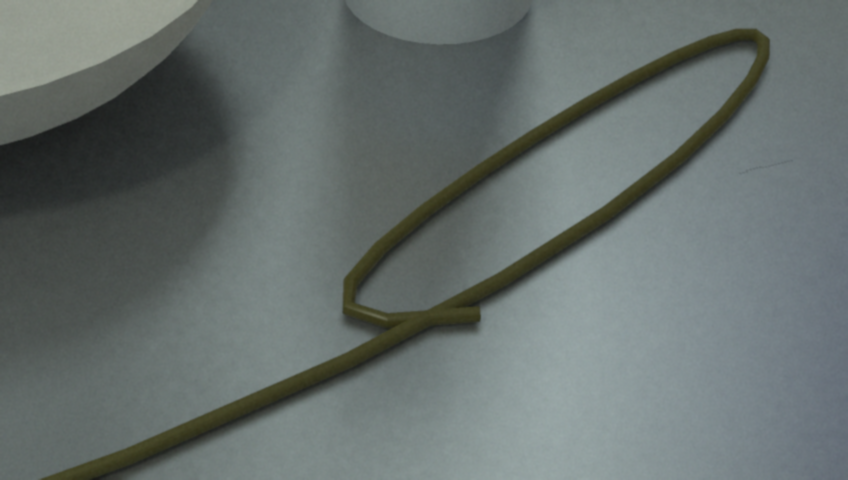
For the spot at (535, 257) and the spot at (178, 52), which is farther from the camera?
Answer:
The spot at (178, 52)
How far away from the viewer does the spot at (706, 20) sit?
Answer:
487 millimeters
If I drew a straight line from the spot at (535, 257) to the spot at (759, 47), how long would it be?
Answer:
120 millimeters
Which sits closer to the camera, the spot at (242, 406) or the spot at (43, 190), in this frame?
Answer:
The spot at (242, 406)
What's the camera's distance to the spot at (741, 477)?
Answer:
351 millimeters
